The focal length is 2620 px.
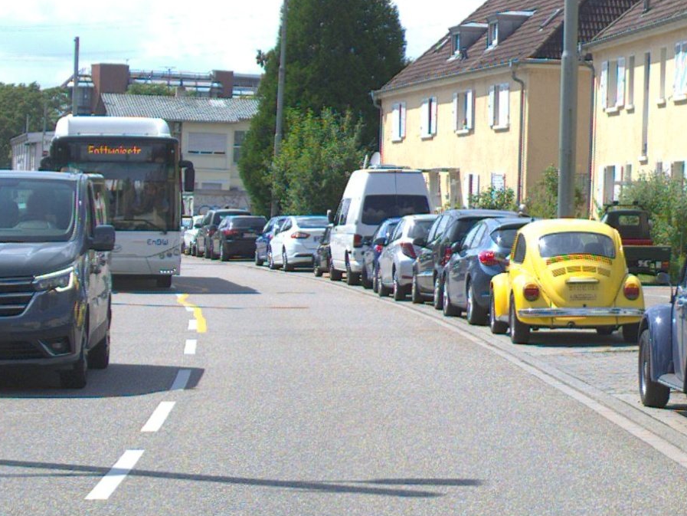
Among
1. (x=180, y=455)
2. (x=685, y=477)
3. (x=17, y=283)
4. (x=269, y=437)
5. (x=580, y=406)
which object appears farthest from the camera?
(x=17, y=283)

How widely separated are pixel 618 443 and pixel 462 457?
4.54 ft

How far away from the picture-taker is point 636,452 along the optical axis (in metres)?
17.0

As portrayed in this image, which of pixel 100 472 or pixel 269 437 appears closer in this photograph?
pixel 100 472

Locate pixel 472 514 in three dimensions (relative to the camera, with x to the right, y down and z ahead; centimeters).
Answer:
(66, 131, 1353)

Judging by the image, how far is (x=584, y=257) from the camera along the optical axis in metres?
30.8

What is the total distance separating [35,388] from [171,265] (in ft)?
92.2

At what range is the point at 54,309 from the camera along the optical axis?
75.4 feet

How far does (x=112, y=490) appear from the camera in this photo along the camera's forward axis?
1471 centimetres

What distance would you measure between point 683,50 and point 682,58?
1.06 ft

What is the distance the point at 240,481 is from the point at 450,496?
1430mm

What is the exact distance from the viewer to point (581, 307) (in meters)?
30.3

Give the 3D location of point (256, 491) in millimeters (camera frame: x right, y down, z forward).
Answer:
(-488, 1294, 14735)

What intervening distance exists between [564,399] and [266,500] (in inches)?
312

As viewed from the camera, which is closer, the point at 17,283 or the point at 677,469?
the point at 677,469

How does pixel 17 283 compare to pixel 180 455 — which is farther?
pixel 17 283

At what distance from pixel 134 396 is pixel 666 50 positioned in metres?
48.2

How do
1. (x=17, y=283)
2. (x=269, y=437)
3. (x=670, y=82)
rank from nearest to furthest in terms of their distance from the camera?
(x=269, y=437) → (x=17, y=283) → (x=670, y=82)

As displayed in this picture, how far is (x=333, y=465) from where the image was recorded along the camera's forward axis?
16.3m

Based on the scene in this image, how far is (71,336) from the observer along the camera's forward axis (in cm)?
2299

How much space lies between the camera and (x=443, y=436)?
18346mm

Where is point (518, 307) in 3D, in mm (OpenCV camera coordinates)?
(2225, 633, 33446)

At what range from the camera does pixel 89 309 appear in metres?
23.1
